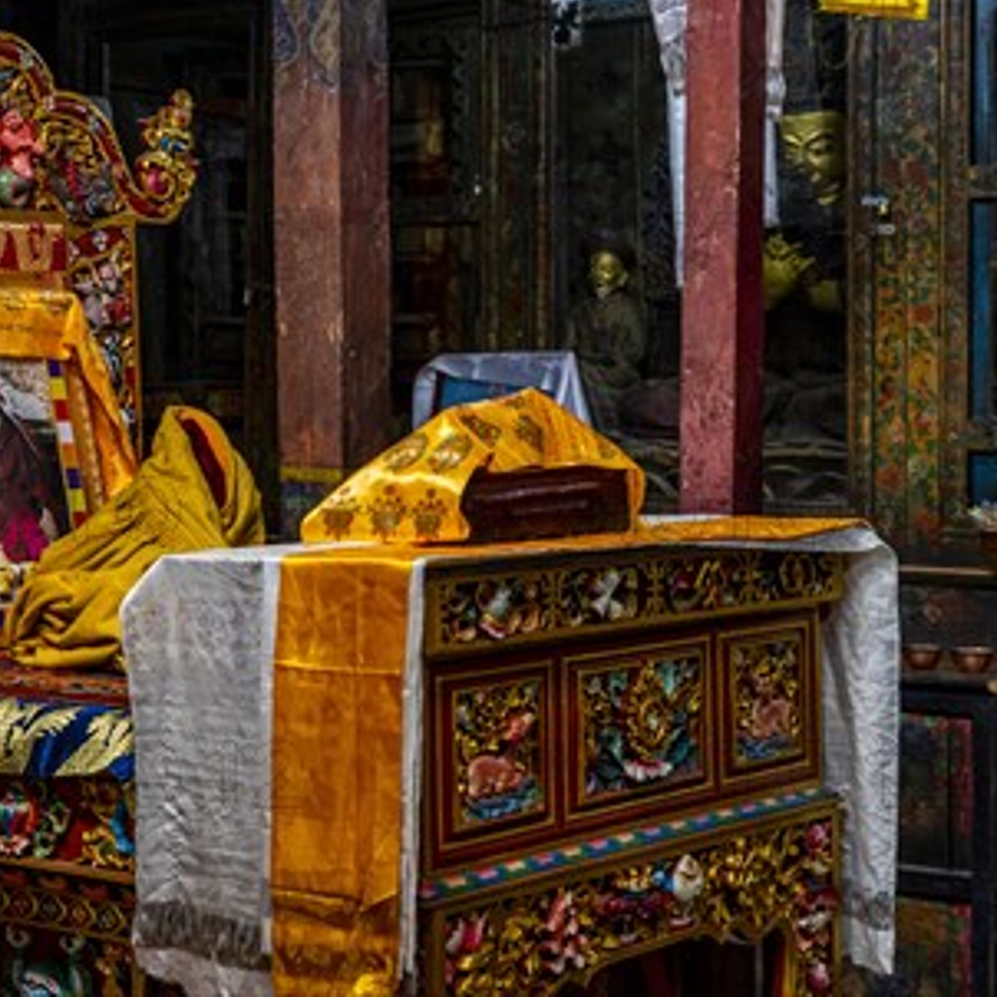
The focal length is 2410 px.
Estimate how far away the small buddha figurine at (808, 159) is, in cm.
762.1
